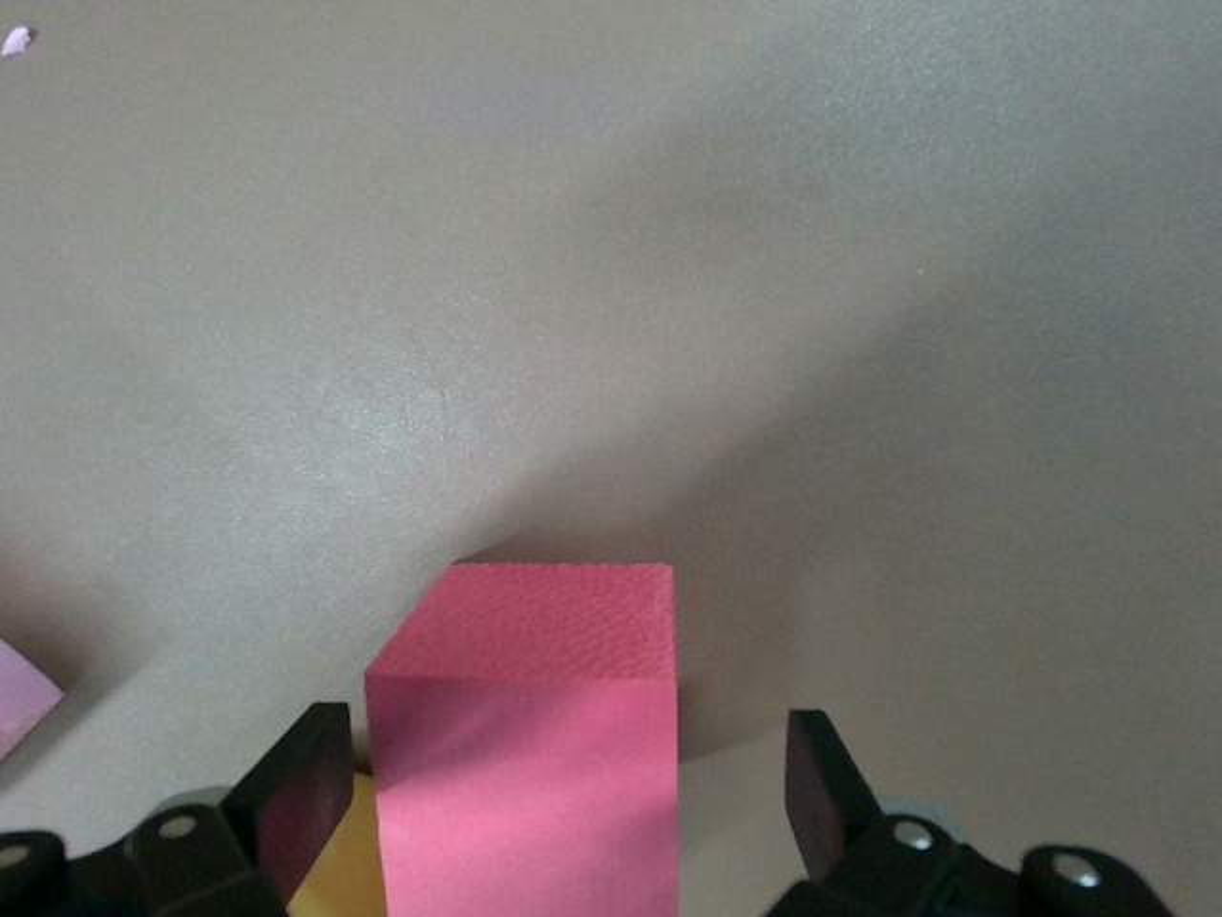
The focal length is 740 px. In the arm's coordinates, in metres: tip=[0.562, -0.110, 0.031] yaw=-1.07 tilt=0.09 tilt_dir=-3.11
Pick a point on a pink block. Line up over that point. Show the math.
Pink block: at (524, 711)
Spot straight below the gripper: (570, 746)
Error right in the picture ≈ -0.005 m
Error up in the picture ≈ 0.021 m
Picture right, in the arm's axes = (cos(yaw), sin(yaw)) = (cos(-1.07), sin(-1.07)) = (0.480, -0.877)
Picture up, in the arm's axes = (-sin(yaw), cos(yaw)) = (0.877, 0.480)
Move = error right × picture right + error up × picture up = -0.005 × (0.480, -0.877) + 0.021 × (0.877, 0.480) = (0.016, 0.014) m
New position = tip + move = (0.562, -0.110) + (0.016, 0.014) = (0.578, -0.096) m
Distance to move = √(0.016² + 0.014²) = 0.021 m
Already lined up (within 0.02 m)? 0.021 ≥ 0.02, so no
